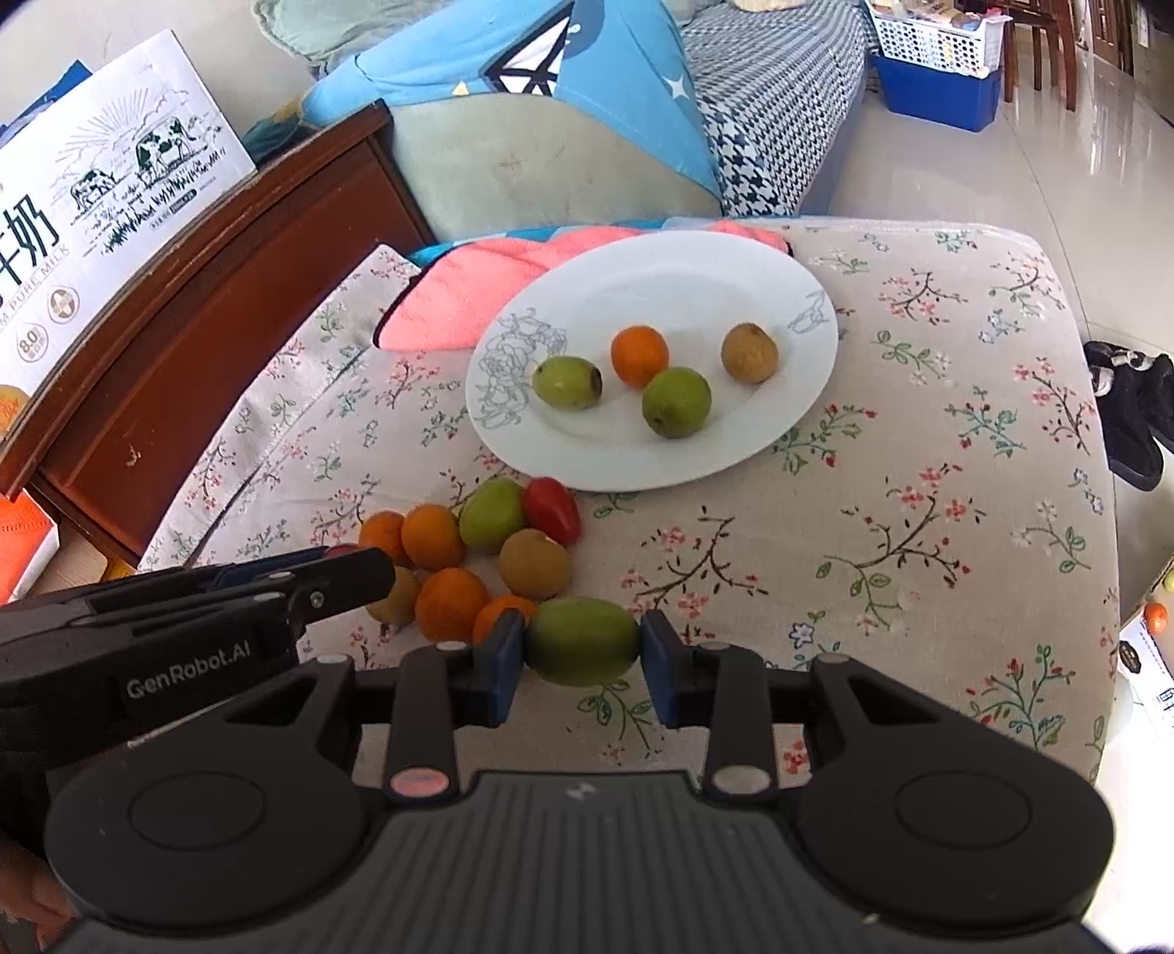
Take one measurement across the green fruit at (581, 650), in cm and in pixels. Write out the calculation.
Actual size ≈ 2.3 cm
Endpoints: (580, 687), (584, 597)
Size in the image = √((584 − 580)² + (687 − 597)²) = 90 px
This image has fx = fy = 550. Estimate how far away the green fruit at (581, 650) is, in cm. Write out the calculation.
Distance = focal length × actual size / size in the image = 550 × 2.3 / 90 = 14.1 cm
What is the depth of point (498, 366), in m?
0.31
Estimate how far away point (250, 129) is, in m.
0.57
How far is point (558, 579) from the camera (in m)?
0.21
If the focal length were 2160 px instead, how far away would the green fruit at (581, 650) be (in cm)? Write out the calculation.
Distance = focal length × actual size / size in the image = 2160 × 2.3 / 90 = 55.2 cm
